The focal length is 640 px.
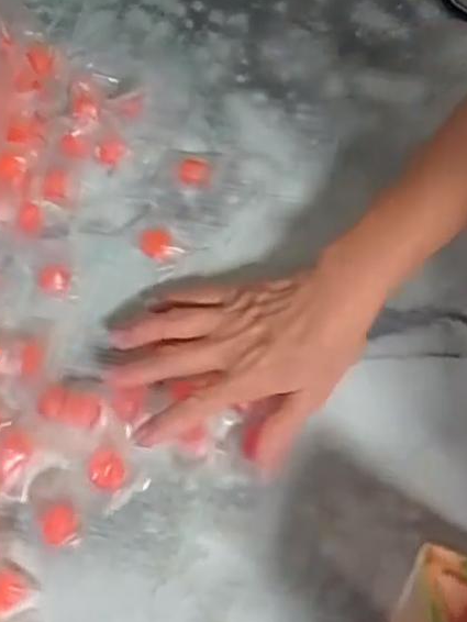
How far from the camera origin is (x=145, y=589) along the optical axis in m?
0.432

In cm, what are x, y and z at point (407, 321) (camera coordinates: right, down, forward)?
(11.9, 0.5, 44.2)

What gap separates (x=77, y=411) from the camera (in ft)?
1.456

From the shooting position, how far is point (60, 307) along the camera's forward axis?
1.547 feet

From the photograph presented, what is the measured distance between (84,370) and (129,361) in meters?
0.042

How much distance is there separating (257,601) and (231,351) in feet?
0.485

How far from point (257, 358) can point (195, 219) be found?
12.7 centimetres

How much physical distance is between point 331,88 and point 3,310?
29.4cm

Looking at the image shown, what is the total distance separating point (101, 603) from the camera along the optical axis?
0.432m

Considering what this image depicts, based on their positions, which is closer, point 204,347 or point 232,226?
point 204,347

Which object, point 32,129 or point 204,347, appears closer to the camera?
point 204,347

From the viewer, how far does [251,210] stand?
18.46 inches

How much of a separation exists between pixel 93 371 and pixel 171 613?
0.504ft

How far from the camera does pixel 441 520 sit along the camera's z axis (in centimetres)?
42.4

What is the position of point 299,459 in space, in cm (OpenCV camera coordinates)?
(4.3, 9.2, 43.4)

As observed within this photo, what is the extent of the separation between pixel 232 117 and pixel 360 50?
118 millimetres

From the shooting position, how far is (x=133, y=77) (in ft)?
1.616

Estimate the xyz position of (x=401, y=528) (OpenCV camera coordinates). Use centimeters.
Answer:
(10.5, 13.0, 42.5)

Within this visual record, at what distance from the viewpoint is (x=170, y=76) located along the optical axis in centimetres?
49.2

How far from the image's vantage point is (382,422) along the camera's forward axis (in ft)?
1.434

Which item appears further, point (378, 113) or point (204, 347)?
point (378, 113)
